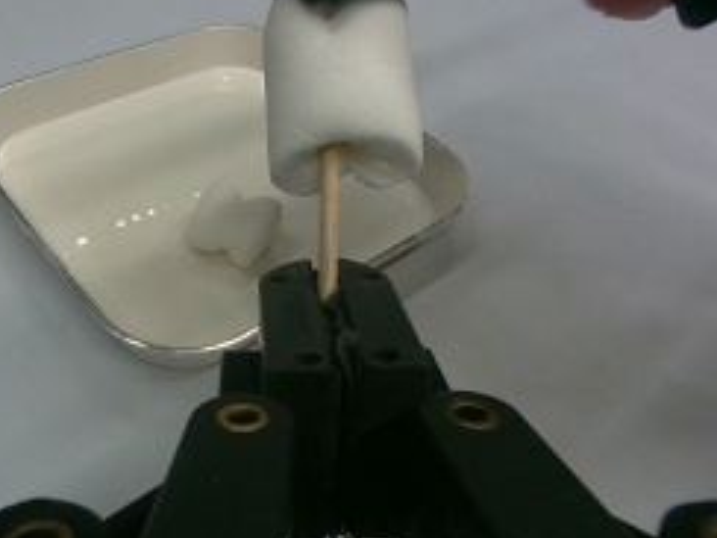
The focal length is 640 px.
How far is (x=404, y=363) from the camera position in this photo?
81mm

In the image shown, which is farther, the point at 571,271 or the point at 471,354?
the point at 571,271

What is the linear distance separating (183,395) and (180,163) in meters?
0.106

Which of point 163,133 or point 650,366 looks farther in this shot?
point 163,133

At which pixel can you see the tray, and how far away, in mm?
[60,80], 248 mm

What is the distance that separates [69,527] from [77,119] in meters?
0.236

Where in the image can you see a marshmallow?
[342,80]

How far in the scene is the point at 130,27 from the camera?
1.033 ft

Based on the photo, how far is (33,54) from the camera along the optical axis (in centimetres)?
28.4

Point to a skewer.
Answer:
(330, 219)

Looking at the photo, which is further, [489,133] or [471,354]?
[489,133]

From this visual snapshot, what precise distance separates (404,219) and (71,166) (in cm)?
13.0

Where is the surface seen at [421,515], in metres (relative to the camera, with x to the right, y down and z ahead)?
(0.007, 0.029, 0.076)

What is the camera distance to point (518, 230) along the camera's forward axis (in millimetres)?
264

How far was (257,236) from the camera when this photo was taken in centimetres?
21.3

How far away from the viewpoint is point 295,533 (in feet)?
0.265

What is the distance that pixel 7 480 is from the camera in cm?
15.4

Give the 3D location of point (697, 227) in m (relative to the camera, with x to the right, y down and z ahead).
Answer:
(0.138, -0.016, 0.288)

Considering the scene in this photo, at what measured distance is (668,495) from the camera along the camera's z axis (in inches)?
7.73
